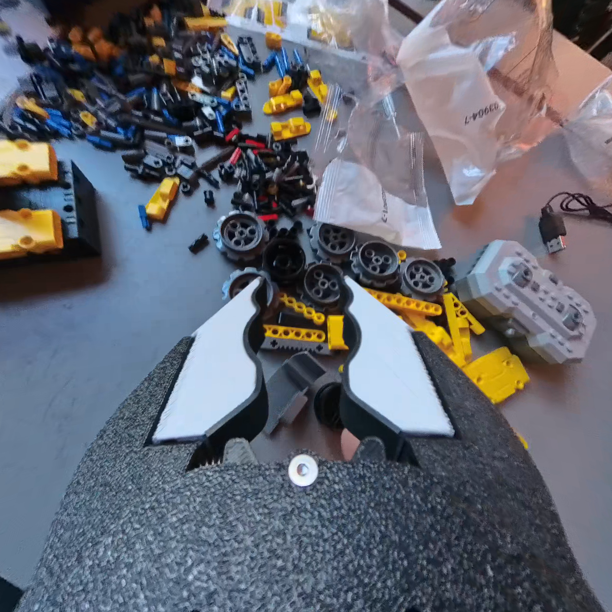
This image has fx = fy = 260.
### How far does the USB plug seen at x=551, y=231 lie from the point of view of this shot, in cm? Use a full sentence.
The USB plug seen at x=551, y=231 lies at roughly 25.1 cm from the camera.

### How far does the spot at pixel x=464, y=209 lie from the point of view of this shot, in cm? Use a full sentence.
The spot at pixel x=464, y=209 lies at roughly 25.0 cm from the camera.

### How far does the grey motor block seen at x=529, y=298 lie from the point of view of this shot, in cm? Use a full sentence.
The grey motor block seen at x=529, y=298 lies at roughly 19.0 cm from the camera.

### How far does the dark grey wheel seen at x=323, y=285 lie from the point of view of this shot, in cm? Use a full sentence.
The dark grey wheel seen at x=323, y=285 lies at roughly 19.4 cm from the camera.

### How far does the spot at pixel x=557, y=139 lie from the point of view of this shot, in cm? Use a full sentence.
The spot at pixel x=557, y=139 lies at roughly 30.2 cm from the camera.

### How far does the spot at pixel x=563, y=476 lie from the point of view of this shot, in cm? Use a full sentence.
The spot at pixel x=563, y=476 lies at roughly 20.0 cm from the camera.

